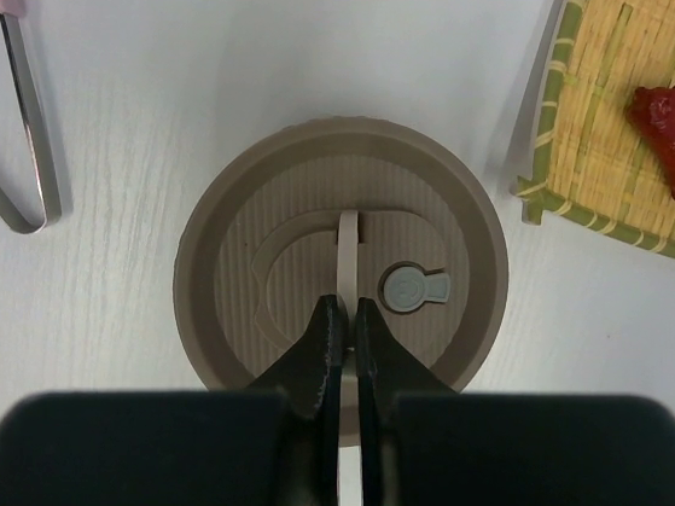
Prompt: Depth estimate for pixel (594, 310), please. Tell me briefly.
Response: Relative to the camera, pixel (594, 310) sits at a depth of 24.6 cm.

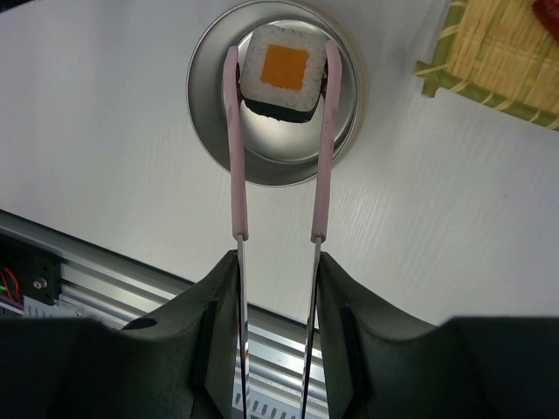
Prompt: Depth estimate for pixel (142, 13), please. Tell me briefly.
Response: Relative to the camera, pixel (142, 13) sits at a depth of 25.7 cm.

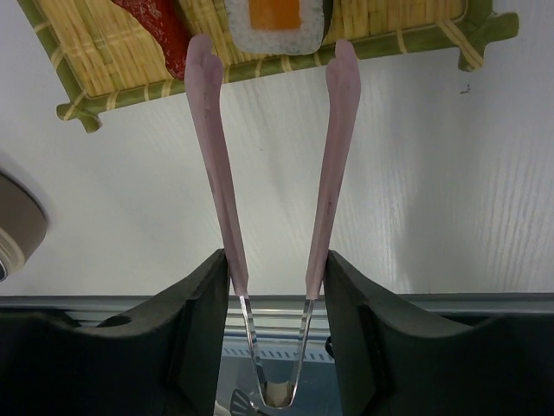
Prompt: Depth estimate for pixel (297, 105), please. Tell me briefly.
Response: Relative to the camera, pixel (297, 105) sits at a depth of 19.2 cm.

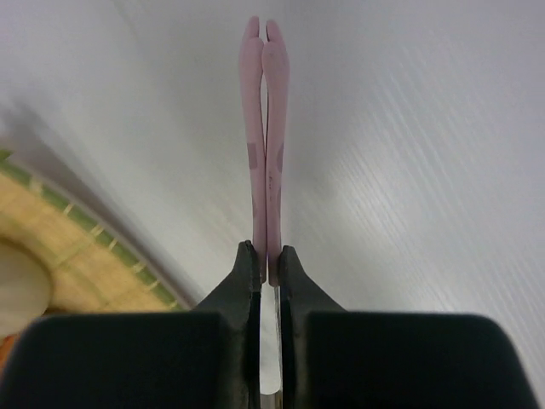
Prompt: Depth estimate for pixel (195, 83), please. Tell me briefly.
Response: Relative to the camera, pixel (195, 83) sits at a depth of 15.5 cm.

